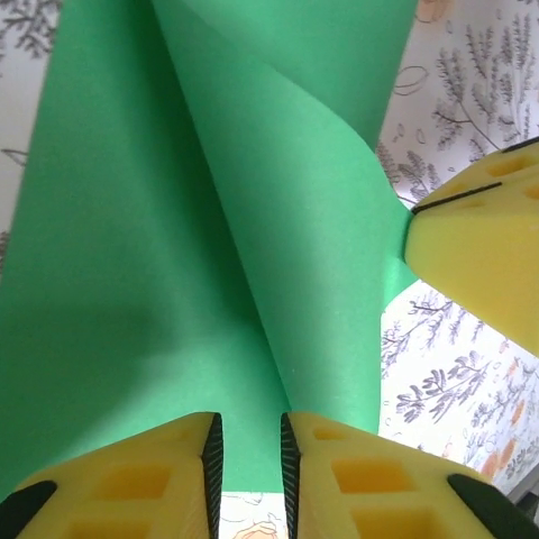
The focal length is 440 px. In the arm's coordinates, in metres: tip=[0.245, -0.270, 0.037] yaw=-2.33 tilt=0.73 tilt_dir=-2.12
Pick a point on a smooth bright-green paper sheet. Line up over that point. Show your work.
Smooth bright-green paper sheet: pixel (203, 258)
Going straight down, the gripper lands at: (194, 388)
Offset right in the picture: about 0.004 m
Offset up in the picture: about 0.033 m
Picture right, in the arm's axes = (cos(yaw), sin(yaw)) = (cos(-2.33), sin(-2.33)) = (-0.688, -0.725)
Picture up, in the arm's axes = (-sin(yaw), cos(yaw)) = (0.725, -0.688)
Move = offset right * picture right + offset up * picture up = 0.004 * (-0.688, -0.725) + 0.033 * (0.725, -0.688) = (0.021, -0.026) m
Goal = tip + move = (0.245, -0.270) + (0.021, -0.026) = (0.266, -0.296) m
Length of the move = sqrt(0.021^2 + (-0.026)^2) = 0.033 m
Already lined up (within 0.02 m)? 0.033 >= 0.02, so no
